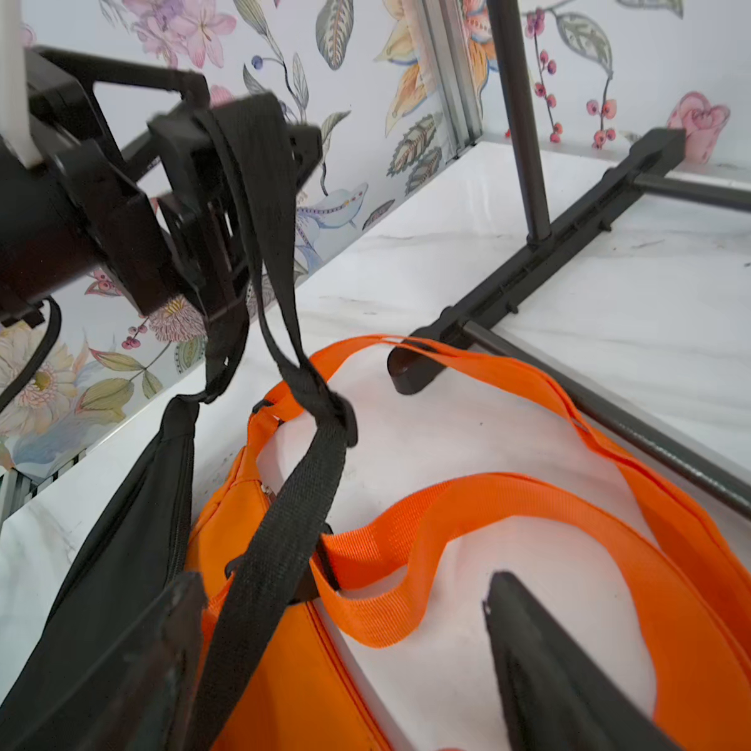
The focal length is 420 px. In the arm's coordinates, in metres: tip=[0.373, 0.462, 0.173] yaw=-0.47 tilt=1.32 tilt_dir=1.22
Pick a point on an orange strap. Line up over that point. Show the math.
Orange strap: at (380, 604)
Going straight down, the gripper lands at: (479, 724)
Error right in the picture ≈ -0.031 m
Error up in the picture ≈ 0.038 m
Picture right, in the arm's axes = (cos(yaw), sin(yaw)) = (cos(-0.47), sin(-0.47)) = (0.892, -0.453)
Picture up, in the arm's axes = (-sin(yaw), cos(yaw)) = (0.453, 0.892)
Move = error right * picture right + error up * picture up = -0.031 * (0.892, -0.453) + 0.038 * (0.453, 0.892) = (-0.010, 0.048) m
New position = tip + move = (0.373, 0.462) + (-0.010, 0.048) = (0.363, 0.510) m
Distance to move = sqrt((-0.010)^2 + 0.048^2) = 0.049 m
Lined up before moving (within 0.02 m)? 0.049 >= 0.02, so no
